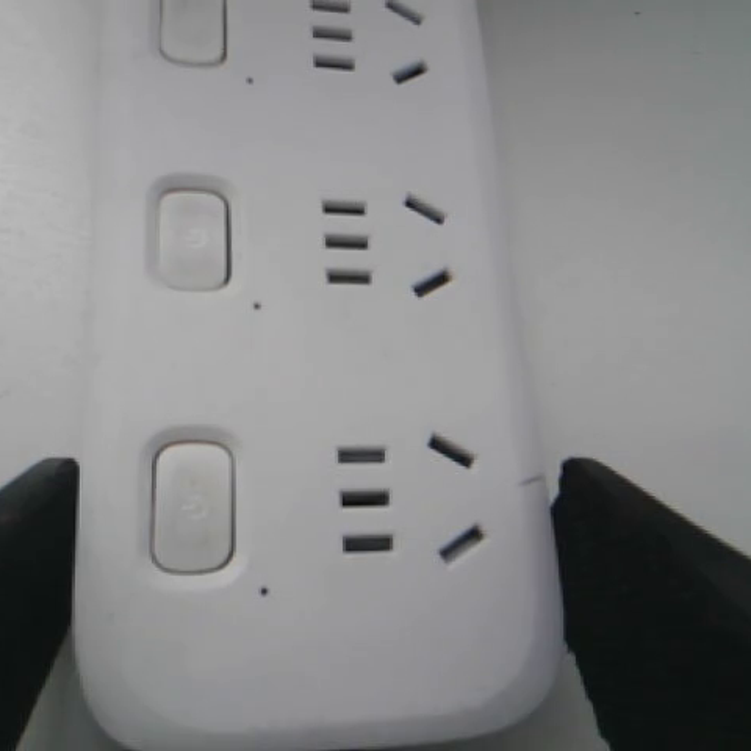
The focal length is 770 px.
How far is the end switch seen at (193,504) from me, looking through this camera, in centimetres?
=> The camera is 10.8 cm from the end switch seen at (193,504).
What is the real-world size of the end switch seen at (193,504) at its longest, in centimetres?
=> Estimated 1.8 cm.
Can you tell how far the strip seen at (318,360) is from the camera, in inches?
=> Close to 4.6 in.
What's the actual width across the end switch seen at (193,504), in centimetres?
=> It's about 1.1 cm across.
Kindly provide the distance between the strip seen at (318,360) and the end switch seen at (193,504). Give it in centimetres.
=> Just about 2.8 cm.
